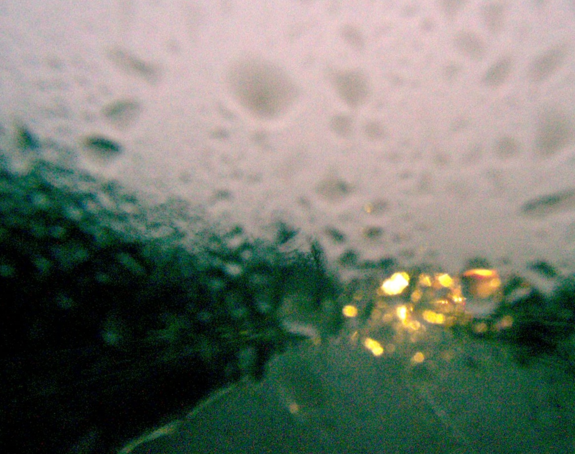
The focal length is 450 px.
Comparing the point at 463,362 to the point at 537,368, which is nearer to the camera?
the point at 537,368

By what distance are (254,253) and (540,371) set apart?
71.2m

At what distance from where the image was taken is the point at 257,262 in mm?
70518

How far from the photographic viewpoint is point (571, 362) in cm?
1035

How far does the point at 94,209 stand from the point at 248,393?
48.3 meters

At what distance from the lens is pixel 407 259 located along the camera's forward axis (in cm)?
347

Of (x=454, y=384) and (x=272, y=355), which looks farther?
(x=272, y=355)

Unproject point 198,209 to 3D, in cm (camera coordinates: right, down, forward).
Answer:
(-1249, -208, 6868)

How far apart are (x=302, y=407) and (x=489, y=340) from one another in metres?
13.4

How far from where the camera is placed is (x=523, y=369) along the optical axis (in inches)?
401

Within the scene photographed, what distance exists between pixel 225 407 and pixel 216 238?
245 feet

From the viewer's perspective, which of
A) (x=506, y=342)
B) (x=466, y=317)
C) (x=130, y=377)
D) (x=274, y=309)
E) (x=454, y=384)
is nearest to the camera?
(x=130, y=377)

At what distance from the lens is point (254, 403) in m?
7.86

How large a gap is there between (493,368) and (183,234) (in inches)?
2415

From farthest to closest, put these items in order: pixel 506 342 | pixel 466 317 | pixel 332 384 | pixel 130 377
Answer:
pixel 466 317
pixel 506 342
pixel 332 384
pixel 130 377

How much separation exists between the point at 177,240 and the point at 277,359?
2086 inches

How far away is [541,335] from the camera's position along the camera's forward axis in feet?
42.7

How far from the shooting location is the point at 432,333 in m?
24.5

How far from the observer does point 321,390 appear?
8.71m

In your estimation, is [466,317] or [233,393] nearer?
[233,393]

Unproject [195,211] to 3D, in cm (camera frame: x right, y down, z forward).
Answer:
(-1299, -189, 6919)

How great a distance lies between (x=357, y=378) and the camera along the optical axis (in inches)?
398

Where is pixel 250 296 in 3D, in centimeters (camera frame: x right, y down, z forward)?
(-509, 979, 6360)
